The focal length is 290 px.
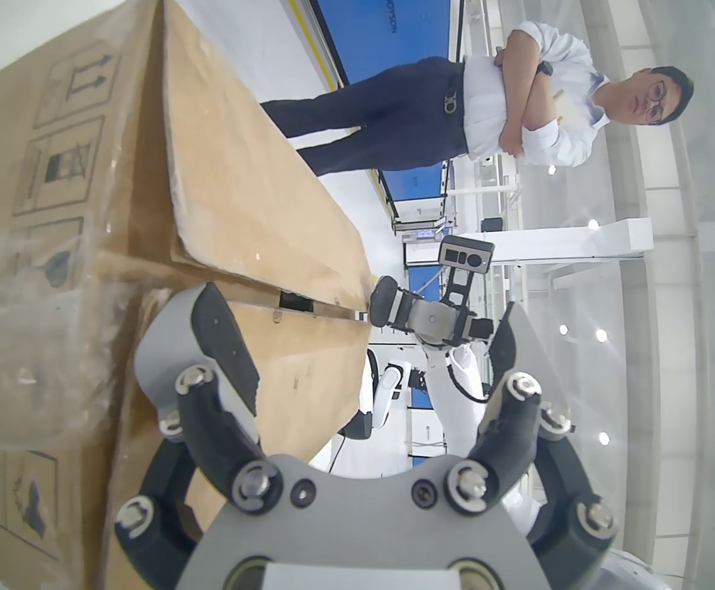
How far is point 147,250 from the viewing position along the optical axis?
0.104 meters

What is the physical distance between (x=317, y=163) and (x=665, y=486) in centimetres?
571.8

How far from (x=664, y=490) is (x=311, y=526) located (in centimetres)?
586.3

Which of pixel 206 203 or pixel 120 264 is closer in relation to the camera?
pixel 120 264

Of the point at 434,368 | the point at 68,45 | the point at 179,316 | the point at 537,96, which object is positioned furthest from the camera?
the point at 537,96

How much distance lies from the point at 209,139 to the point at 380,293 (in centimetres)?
23.1

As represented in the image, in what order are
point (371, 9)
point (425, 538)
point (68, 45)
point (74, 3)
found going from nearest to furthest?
point (425, 538)
point (68, 45)
point (74, 3)
point (371, 9)

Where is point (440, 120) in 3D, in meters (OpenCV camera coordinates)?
(0.280, -0.592, 0.947)

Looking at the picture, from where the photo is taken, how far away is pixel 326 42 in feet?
7.312

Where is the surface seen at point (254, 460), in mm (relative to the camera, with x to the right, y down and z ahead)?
(-25, 40, 69)

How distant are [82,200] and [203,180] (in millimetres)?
41

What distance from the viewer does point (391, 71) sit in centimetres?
96.6

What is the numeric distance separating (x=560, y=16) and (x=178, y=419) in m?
6.046

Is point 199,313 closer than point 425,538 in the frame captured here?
No

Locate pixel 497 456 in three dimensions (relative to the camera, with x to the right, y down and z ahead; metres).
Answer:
(0.032, 0.037, 0.064)

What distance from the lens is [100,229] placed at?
90 mm

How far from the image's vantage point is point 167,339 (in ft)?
0.282

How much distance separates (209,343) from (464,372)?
1.326 feet

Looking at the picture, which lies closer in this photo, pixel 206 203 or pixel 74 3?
pixel 206 203

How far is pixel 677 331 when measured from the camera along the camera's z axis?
10.852ft

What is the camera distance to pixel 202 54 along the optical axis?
12.1cm

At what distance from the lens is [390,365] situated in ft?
7.705

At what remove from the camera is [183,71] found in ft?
0.359
